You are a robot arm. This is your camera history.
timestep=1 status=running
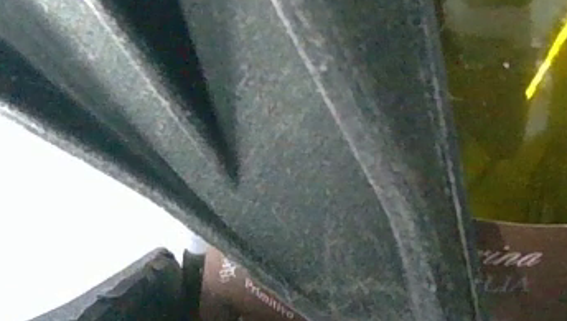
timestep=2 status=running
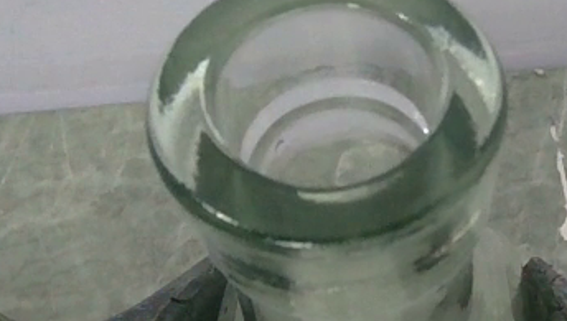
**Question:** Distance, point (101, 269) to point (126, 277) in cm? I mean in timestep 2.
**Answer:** 1.3cm

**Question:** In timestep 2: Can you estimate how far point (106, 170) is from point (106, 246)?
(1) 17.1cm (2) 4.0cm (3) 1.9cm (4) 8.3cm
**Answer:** 2

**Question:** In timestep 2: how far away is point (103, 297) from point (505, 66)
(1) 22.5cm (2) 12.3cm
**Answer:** 1

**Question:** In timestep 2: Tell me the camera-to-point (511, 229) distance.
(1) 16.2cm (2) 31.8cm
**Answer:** 2

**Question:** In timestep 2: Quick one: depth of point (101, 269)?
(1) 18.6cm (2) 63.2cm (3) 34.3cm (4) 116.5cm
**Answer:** 3

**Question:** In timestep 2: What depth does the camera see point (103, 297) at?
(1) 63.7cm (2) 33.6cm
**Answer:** 2

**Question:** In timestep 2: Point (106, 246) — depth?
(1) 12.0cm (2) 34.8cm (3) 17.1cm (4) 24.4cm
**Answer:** 2

